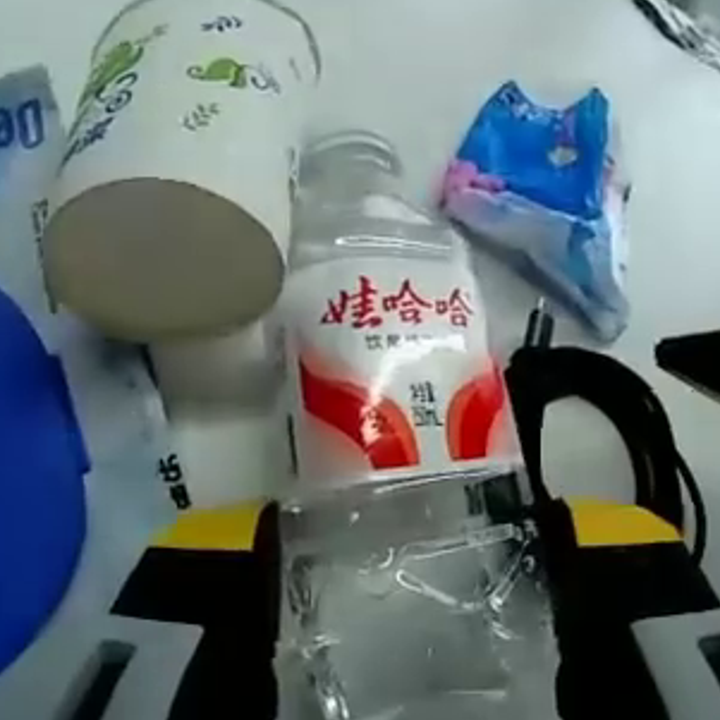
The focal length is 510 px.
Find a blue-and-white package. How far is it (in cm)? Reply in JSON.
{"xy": [537, 190], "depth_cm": 22.2}
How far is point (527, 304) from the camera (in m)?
0.21
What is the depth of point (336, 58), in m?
0.24
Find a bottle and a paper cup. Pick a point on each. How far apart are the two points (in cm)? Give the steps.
Bottle: pixel (367, 369), depth ≈ 10.3 cm
Paper cup: pixel (171, 204), depth ≈ 8.5 cm
Gap across the image ≈ 4.8 cm
Depth gap = 10.3 − 8.5 = 1.8 cm
Total distance = √(gap across the image² + depth gap²) = √(4.8² + 1.8²) = 5.1 cm
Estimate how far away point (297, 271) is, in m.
0.12
